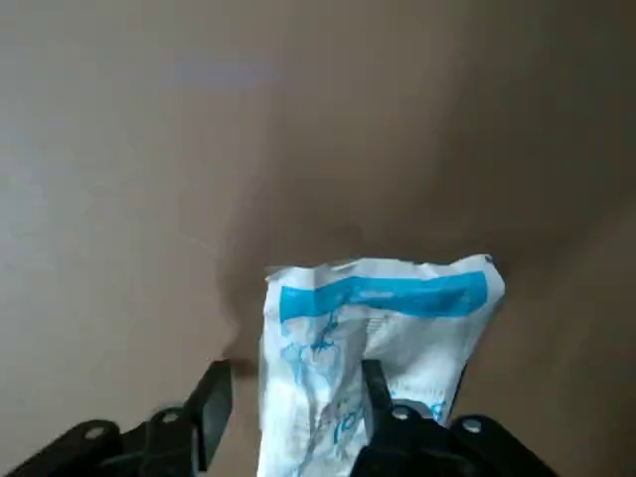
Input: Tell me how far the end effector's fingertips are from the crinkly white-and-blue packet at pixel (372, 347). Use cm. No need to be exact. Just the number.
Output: 3
